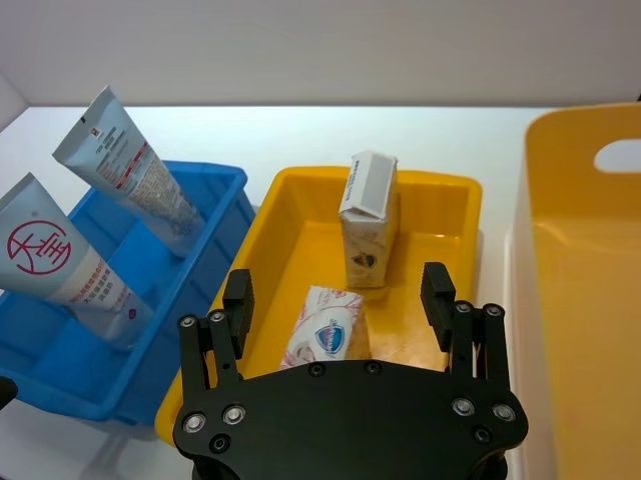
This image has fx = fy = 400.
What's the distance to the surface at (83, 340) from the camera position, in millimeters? approx. 387 mm
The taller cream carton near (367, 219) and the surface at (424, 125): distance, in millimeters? approx. 261 mm
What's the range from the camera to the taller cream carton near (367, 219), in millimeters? approx. 270 mm
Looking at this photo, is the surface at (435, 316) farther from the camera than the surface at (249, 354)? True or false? false
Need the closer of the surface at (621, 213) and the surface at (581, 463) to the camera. the surface at (581, 463)
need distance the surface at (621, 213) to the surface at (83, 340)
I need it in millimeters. approx. 508 mm
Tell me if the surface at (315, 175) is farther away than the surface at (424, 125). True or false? false
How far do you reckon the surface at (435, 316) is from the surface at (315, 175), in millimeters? approx. 227 mm
